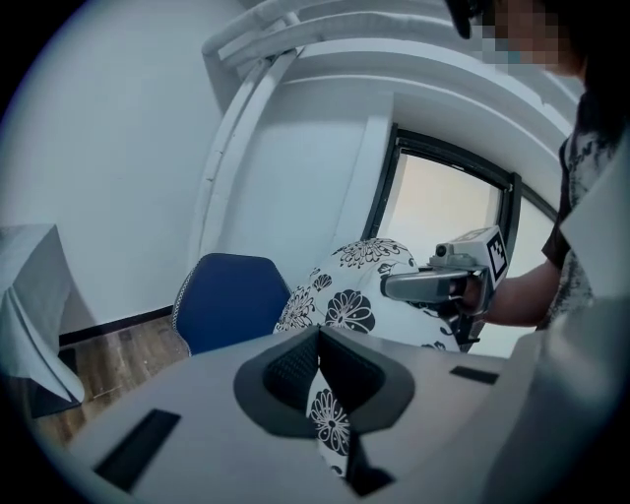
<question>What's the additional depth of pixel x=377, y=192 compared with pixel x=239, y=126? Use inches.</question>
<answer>From the viewpoint, pixel x=377, y=192 is farther than pixel x=239, y=126 by approximately 9 inches.</answer>
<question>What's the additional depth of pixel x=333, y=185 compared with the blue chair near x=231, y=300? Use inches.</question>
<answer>From the viewpoint, pixel x=333, y=185 is farther than the blue chair near x=231, y=300 by approximately 7 inches.</answer>
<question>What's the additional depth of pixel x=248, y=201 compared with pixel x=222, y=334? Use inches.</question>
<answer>From the viewpoint, pixel x=248, y=201 is farther than pixel x=222, y=334 by approximately 15 inches.</answer>
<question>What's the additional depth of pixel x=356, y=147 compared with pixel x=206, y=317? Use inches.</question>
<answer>From the viewpoint, pixel x=356, y=147 is farther than pixel x=206, y=317 by approximately 7 inches.</answer>
